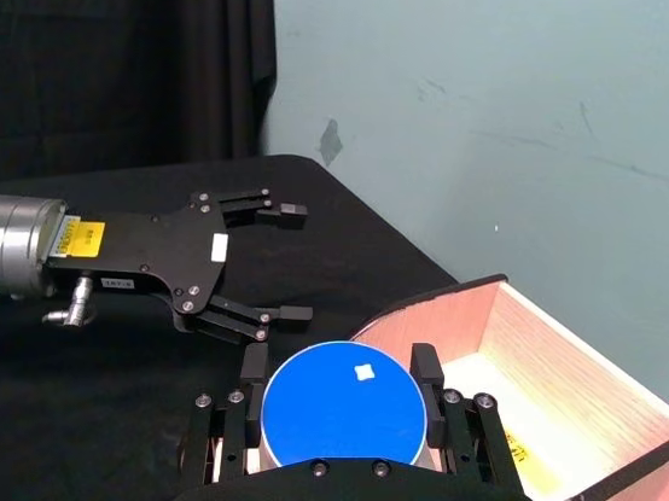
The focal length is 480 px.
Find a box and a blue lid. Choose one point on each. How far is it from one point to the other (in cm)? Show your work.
Box: at (591, 435), depth ≈ 23.0 cm
Blue lid: at (341, 398), depth ≈ 13.6 cm
Offset across the image ≈ 13.8 cm
Depth offset = 23.0 − 13.6 = 9.4 cm
Total distance = √(offset across the image² + depth offset²) = √(13.8² + 9.4²) = 16.7 cm
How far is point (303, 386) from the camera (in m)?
0.140
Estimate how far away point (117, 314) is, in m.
0.424
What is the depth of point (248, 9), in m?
0.826
